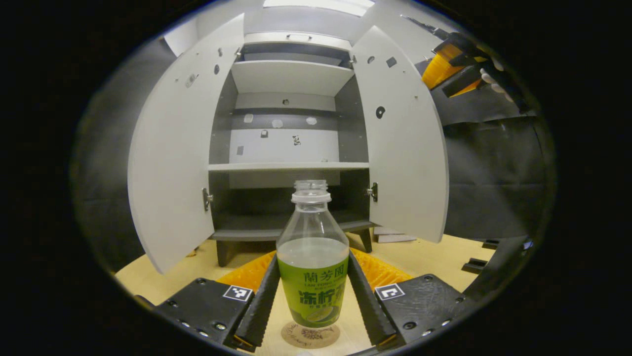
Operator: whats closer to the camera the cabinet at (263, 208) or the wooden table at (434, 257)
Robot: wooden table
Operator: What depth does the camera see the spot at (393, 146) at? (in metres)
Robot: 0.354
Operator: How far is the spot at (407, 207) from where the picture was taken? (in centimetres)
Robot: 31.8
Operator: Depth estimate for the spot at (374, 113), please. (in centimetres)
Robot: 41.5
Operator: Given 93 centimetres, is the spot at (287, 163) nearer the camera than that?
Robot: Yes.
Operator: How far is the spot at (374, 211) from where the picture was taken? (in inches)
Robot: 17.4
